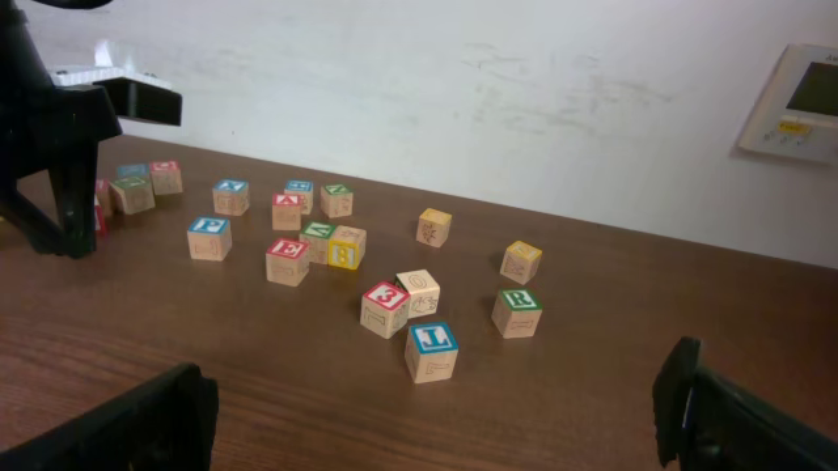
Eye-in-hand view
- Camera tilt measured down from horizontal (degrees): 29 degrees
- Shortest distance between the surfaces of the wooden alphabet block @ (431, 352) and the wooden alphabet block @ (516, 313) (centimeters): 6.7 cm
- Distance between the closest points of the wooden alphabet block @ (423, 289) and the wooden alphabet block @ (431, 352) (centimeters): 3.9 cm
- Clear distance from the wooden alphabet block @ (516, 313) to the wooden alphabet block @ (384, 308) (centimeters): 8.2 cm
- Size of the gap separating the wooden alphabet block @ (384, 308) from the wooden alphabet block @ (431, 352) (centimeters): 2.3 cm
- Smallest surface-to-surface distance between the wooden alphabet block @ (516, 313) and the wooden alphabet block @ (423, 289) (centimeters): 5.0 cm
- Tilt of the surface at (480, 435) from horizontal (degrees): 0 degrees
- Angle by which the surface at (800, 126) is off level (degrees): 88 degrees
